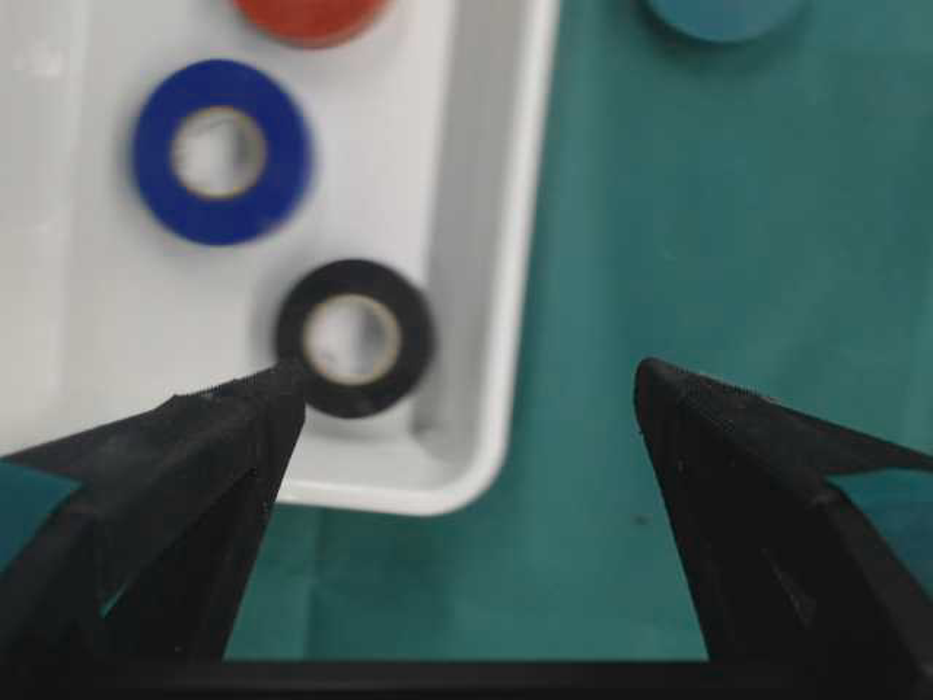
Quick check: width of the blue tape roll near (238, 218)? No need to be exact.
The width of the blue tape roll near (238, 218) is 7 cm.
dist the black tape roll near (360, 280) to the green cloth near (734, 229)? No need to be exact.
distance from the black tape roll near (360, 280) to the green cloth near (734, 229) is roughly 16 cm
